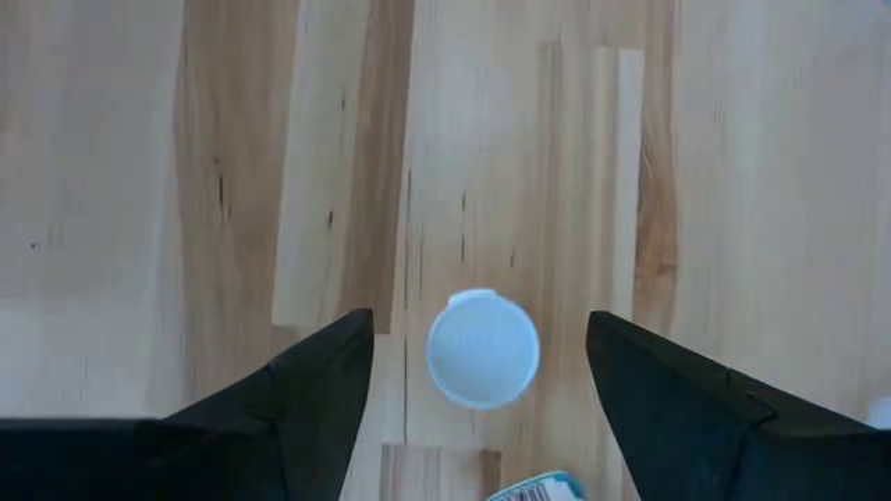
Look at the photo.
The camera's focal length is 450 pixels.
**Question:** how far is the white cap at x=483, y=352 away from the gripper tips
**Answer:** About 0.006 m from the white cap at x=483, y=352.

